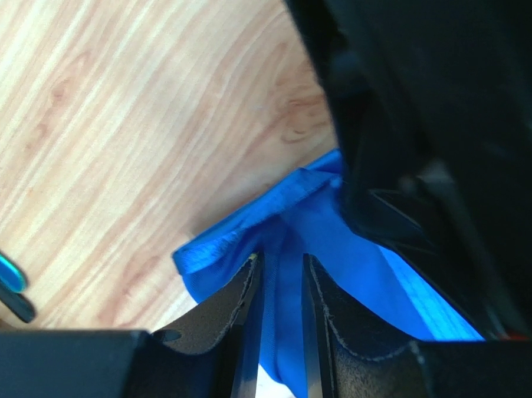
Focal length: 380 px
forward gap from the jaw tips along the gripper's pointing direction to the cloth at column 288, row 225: 1.7cm
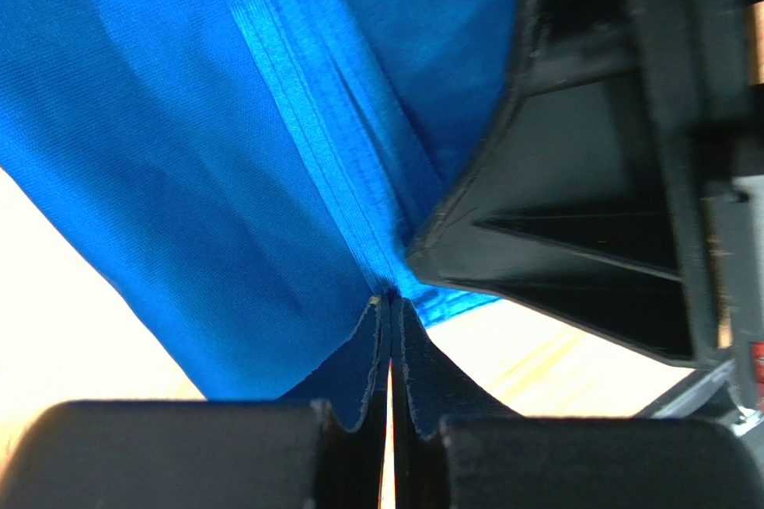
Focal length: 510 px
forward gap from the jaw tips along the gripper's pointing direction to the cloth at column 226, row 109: 2.5cm
